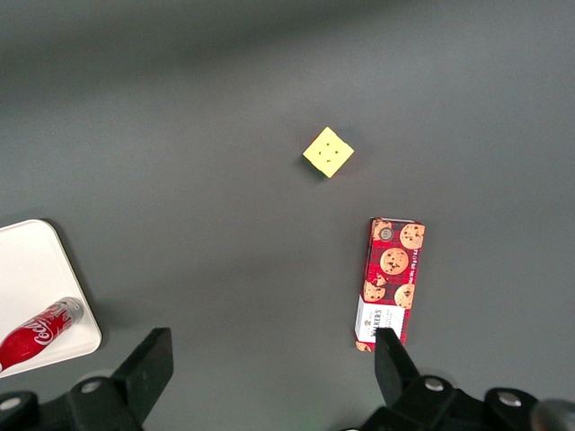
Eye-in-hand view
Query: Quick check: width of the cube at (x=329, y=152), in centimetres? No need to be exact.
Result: 6
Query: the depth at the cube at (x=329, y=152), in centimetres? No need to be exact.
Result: 53
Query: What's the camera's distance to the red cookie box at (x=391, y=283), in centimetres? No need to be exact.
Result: 59
